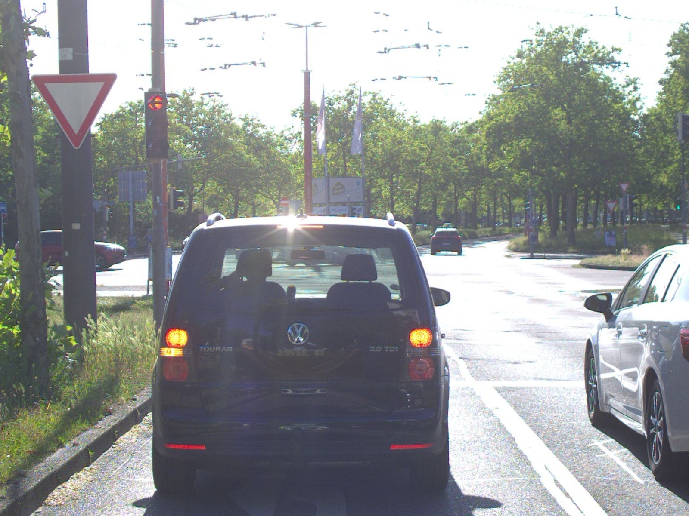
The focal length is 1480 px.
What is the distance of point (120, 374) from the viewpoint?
13343mm

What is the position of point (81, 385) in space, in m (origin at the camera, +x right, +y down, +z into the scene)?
(-2.28, 1.10, 12.79)

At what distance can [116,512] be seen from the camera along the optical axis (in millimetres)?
8118

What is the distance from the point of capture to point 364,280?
26.5 feet

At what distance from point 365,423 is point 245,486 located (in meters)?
1.10

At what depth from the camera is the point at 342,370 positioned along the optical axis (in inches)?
319

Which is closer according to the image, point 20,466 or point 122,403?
point 20,466

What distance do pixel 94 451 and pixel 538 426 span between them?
3.84m

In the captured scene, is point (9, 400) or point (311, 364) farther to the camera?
point (9, 400)

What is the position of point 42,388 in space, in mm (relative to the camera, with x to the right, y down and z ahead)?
(-2435, 1047, 11916)

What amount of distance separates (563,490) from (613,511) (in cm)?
55

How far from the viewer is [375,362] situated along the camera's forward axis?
7.95m

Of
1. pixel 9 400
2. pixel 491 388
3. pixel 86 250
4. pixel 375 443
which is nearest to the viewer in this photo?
pixel 375 443

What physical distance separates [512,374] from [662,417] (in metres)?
6.73

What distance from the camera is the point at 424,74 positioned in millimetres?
36526

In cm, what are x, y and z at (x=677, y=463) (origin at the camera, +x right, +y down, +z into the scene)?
(198, 122, 880)

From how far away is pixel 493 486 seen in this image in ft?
30.0

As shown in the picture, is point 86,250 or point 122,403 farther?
point 86,250

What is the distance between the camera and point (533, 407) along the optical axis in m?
13.1

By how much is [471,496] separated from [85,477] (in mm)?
2377

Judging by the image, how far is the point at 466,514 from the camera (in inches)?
318

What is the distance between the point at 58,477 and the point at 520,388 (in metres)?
6.97

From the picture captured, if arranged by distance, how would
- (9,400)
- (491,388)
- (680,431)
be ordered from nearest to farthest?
1. (680,431)
2. (9,400)
3. (491,388)
